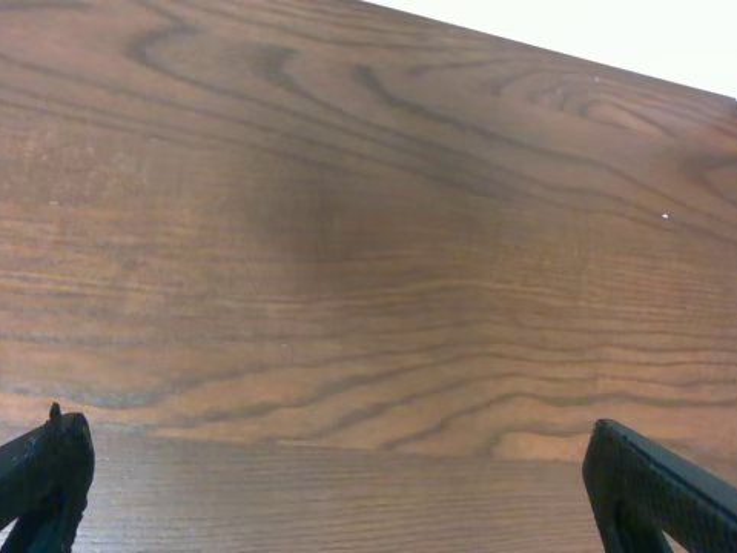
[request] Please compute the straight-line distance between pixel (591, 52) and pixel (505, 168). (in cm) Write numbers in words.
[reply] Sixteen centimetres
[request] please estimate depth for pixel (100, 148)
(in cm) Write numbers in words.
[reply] Thirty-two centimetres
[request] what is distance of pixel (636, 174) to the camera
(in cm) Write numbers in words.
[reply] Forty-five centimetres
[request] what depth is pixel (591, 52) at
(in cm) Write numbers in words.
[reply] Forty-seven centimetres
